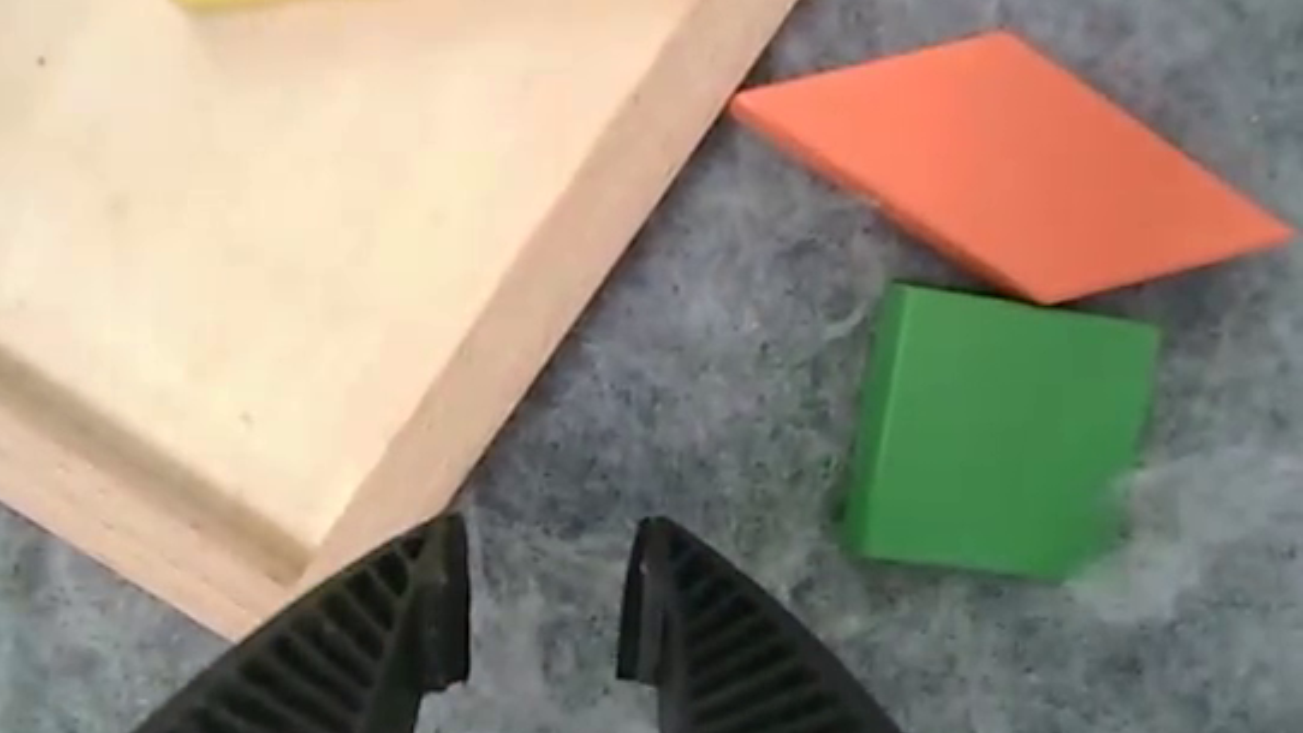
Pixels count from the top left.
How wide does the green square measure (centimetres)?
3.6 cm.
Kindly provide the distance between the orange parallelogram seen at x=1001, y=167 and the green square seen at x=1001, y=424. Answer in centimetres.
3.3 cm.
